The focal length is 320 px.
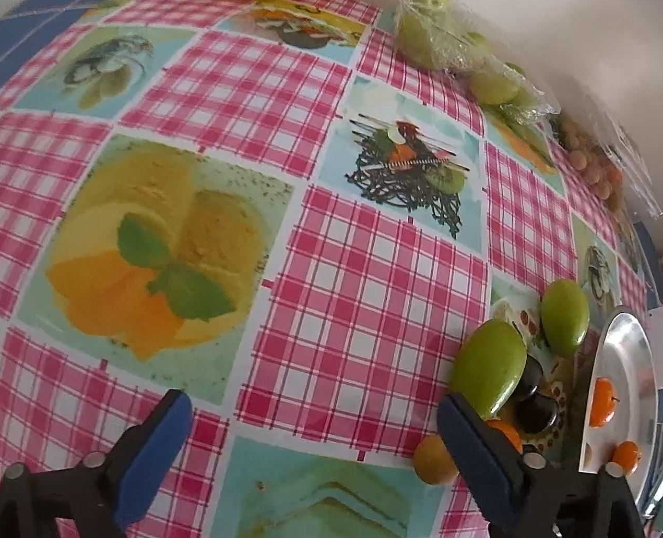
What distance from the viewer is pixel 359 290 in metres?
0.158

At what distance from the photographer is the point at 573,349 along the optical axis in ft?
0.561

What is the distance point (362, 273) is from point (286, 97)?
5.02 inches

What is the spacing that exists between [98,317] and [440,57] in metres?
0.317

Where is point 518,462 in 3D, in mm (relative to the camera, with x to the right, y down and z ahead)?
(51, 49, 63)

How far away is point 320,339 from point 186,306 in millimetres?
62

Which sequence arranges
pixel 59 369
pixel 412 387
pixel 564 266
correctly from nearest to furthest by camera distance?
1. pixel 59 369
2. pixel 412 387
3. pixel 564 266

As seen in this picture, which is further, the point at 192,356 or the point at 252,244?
the point at 252,244

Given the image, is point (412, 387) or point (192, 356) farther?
point (412, 387)

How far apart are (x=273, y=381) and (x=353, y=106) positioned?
0.600ft

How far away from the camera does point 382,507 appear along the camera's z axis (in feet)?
0.401

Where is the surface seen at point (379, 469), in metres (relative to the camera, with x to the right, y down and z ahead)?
(0.024, 0.094, 0.129)

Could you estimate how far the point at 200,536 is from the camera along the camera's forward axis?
0.093 m

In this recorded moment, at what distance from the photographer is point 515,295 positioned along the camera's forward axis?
195 mm

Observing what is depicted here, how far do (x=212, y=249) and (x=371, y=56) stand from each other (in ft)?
0.738

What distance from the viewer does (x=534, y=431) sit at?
0.150 m

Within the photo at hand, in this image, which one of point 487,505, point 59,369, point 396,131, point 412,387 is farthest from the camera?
point 396,131

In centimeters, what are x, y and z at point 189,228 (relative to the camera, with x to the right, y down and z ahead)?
(-6.7, -2.1, 14.1)

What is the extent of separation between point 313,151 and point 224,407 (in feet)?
0.471

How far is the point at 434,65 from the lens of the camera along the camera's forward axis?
0.808 feet

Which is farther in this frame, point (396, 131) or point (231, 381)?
point (396, 131)

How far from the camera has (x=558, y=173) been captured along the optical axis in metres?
0.278

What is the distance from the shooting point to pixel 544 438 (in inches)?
6.57
